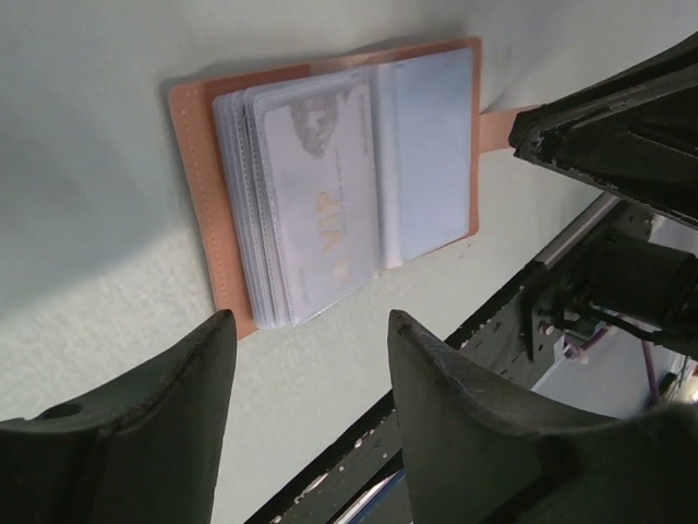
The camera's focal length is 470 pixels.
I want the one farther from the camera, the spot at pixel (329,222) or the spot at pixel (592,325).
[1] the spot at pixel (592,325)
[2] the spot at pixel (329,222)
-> [1] the spot at pixel (592,325)
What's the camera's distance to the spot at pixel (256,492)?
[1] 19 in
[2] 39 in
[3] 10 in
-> [3] 10 in
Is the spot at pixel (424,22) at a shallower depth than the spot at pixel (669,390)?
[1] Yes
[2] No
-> [1] Yes
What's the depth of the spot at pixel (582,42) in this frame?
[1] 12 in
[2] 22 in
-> [1] 12 in
